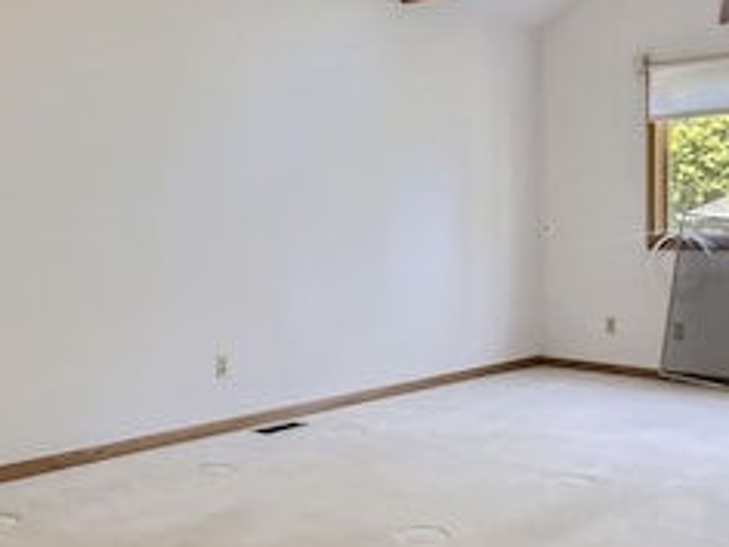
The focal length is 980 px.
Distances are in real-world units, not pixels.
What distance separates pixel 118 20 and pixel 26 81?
1.95 feet

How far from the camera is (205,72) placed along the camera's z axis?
16.8 feet

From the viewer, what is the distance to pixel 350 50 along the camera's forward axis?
592 cm

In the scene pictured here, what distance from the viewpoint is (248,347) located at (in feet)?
17.8

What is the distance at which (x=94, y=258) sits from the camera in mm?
4711

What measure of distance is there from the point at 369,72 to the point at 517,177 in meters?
1.71

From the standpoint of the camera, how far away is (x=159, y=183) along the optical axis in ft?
16.3

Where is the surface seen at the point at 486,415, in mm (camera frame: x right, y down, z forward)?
(704, 809, 5668)

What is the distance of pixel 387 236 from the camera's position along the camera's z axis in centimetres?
620

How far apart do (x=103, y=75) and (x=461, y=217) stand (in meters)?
2.89

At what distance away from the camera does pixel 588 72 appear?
706 cm

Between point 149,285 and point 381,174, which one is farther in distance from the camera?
point 381,174

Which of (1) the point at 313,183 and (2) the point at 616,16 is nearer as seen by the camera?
(1) the point at 313,183

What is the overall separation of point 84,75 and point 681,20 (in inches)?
158

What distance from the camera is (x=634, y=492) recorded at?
4.12m

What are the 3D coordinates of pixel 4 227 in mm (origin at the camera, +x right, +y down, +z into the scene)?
(-1588, -210, 4376)

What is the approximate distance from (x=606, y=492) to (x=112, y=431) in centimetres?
235

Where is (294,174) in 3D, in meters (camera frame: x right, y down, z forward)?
(-0.39, -0.57, 5.62)

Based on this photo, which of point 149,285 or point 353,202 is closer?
point 149,285

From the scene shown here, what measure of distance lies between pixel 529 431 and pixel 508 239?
7.24ft

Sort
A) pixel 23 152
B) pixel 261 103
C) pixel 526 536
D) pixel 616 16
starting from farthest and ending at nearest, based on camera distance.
pixel 616 16
pixel 261 103
pixel 23 152
pixel 526 536

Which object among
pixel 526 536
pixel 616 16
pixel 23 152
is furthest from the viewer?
pixel 616 16

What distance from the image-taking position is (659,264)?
22.3ft
